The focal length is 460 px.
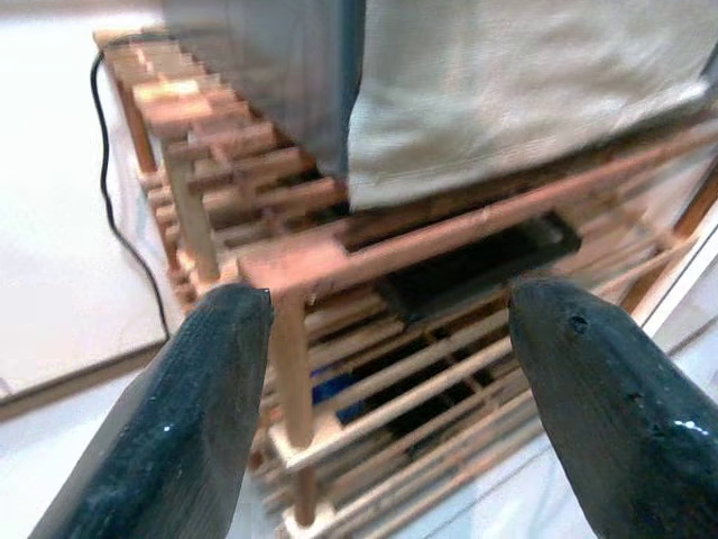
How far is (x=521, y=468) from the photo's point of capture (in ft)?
2.721

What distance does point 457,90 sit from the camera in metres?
0.226

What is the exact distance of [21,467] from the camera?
31.05 inches

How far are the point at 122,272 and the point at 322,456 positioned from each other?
54.0cm

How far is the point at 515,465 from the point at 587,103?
742mm

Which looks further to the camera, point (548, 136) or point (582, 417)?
point (548, 136)

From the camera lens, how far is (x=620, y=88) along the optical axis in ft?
0.999

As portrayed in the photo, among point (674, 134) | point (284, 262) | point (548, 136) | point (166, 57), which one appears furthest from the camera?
point (166, 57)

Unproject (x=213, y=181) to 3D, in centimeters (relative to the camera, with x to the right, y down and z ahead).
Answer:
(-9.9, -5.6, 30.7)

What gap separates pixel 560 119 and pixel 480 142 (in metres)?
0.068

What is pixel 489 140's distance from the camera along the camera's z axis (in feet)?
0.832

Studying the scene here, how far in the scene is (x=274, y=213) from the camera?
11.26 inches

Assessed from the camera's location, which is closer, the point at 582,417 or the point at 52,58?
the point at 582,417

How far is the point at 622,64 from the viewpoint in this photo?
0.290 m

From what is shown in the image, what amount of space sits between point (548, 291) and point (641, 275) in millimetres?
693

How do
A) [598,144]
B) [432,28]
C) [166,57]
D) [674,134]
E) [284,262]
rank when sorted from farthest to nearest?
[166,57], [674,134], [598,144], [284,262], [432,28]

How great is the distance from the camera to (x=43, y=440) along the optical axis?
823 mm

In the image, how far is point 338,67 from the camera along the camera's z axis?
9.12 inches

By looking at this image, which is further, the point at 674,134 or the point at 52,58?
the point at 52,58

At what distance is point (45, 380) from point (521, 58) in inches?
35.85

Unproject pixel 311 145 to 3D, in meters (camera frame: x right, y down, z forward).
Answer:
(-0.031, -0.078, 0.298)

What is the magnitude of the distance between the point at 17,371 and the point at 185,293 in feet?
1.030

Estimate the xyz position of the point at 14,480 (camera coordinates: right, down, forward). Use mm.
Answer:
(-593, 374, 775)
